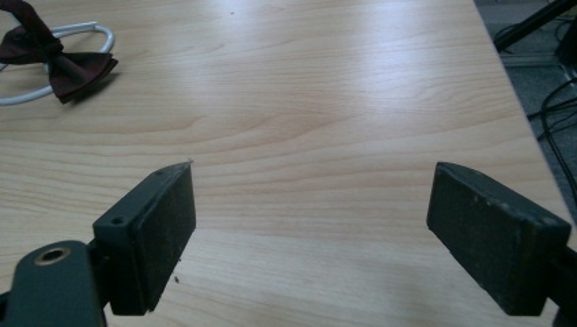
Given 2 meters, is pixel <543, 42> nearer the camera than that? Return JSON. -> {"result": true}
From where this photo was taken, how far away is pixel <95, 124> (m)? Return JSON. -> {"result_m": 0.227}
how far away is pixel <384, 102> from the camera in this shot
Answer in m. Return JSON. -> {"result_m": 0.188}
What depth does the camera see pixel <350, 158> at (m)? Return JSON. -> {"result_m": 0.166}
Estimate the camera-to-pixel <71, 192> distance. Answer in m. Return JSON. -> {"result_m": 0.186}
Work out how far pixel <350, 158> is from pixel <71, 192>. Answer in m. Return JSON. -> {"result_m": 0.175}
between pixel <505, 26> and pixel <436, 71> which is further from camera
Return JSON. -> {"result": "pixel <505, 26>"}
